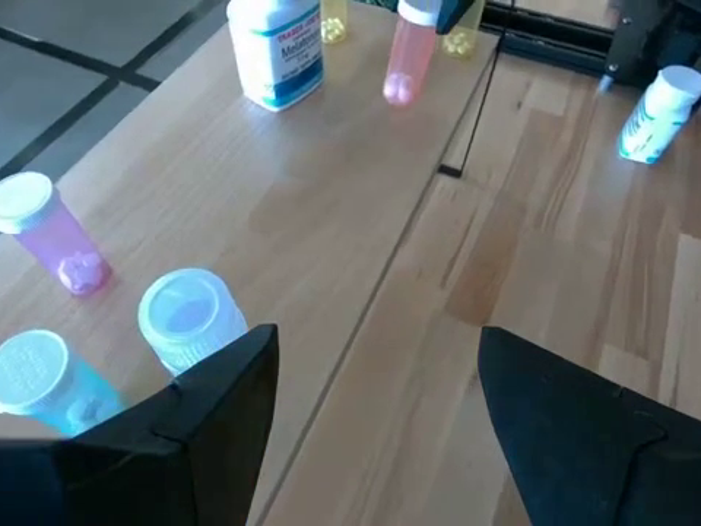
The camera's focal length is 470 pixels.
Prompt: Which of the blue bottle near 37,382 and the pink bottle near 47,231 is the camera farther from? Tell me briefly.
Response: Farther: the pink bottle

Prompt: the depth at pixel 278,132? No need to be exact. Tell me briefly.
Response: 29cm from the camera.

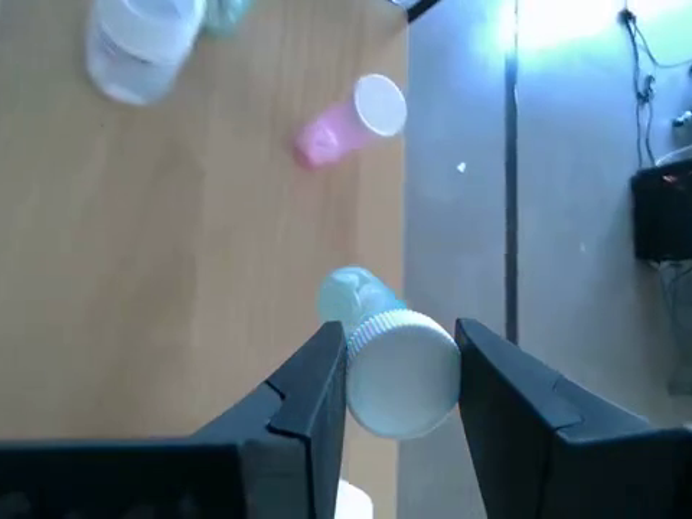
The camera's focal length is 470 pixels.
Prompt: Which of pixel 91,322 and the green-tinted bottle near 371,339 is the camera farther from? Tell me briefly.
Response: Farther: pixel 91,322

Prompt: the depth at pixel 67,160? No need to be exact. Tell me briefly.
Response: 18cm from the camera.

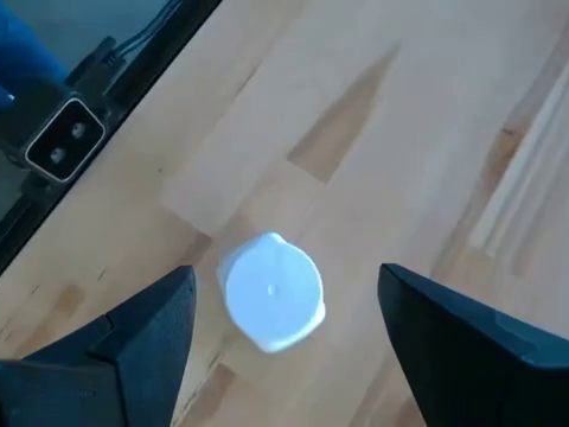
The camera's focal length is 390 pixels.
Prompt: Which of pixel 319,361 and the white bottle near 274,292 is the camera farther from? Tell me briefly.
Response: Farther: pixel 319,361

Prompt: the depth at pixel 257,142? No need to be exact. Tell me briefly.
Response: 25cm from the camera.

